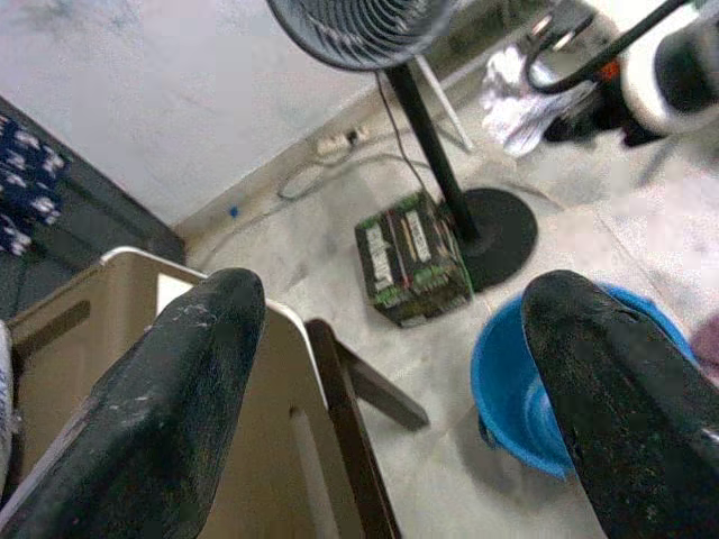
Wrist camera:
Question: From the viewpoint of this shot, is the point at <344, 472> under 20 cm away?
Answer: No

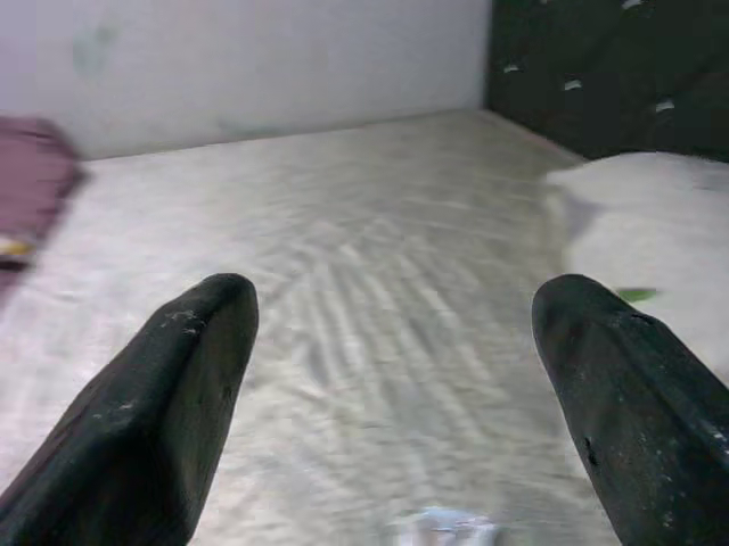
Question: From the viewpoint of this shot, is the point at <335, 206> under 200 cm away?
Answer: Yes

